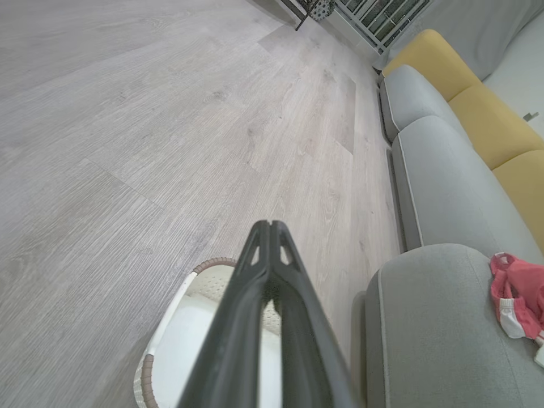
- For this image, is the surface at x=142, y=315 less than 0.2 m away from the camera?
- No
- Need to know the nearer one: the surface at x=459, y=209 or the surface at x=333, y=57. Tell me briefly.
- The surface at x=459, y=209, it seems.
- From the camera's viewpoint, is the surface at x=404, y=175 closer in than the surface at x=481, y=141?
- Yes
- The surface at x=263, y=37 from the surface at x=333, y=57, distance (m)? Tell me briefly.
- roughly 1.02 m
